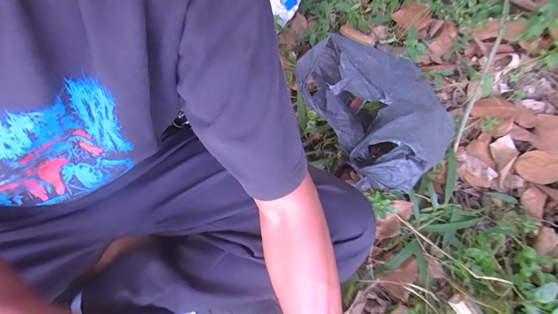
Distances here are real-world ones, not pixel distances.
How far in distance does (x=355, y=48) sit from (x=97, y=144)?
15.54 inches

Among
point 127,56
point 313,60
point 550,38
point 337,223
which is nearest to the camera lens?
point 127,56

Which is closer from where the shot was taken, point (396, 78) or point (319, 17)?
point (396, 78)

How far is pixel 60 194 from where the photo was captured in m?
0.314

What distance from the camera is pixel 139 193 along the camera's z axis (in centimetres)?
39.1

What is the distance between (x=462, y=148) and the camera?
1.888 feet

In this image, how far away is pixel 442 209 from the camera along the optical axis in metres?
0.505

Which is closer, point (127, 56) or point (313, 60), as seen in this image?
point (127, 56)

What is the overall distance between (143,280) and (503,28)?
33.39 inches

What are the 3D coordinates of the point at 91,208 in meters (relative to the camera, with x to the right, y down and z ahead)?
(-0.260, 0.071, 0.375)

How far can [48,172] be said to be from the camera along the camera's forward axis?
291mm

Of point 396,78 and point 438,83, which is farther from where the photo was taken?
point 438,83

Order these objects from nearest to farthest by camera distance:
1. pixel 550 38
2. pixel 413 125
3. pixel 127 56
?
pixel 127 56 → pixel 413 125 → pixel 550 38

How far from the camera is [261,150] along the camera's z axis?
0.751 ft

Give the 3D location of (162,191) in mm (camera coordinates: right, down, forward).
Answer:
(-170, 51, 393)

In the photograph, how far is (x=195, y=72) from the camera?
198 mm

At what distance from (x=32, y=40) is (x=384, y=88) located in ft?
1.390

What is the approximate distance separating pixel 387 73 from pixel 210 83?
13.64 inches

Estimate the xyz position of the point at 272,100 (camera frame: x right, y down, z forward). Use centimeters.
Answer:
(-0.5, -4.5, 21.5)

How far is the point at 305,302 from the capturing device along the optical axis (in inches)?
10.64

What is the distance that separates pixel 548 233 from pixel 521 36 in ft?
1.452

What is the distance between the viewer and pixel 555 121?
58.7cm

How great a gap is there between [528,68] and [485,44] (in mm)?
128
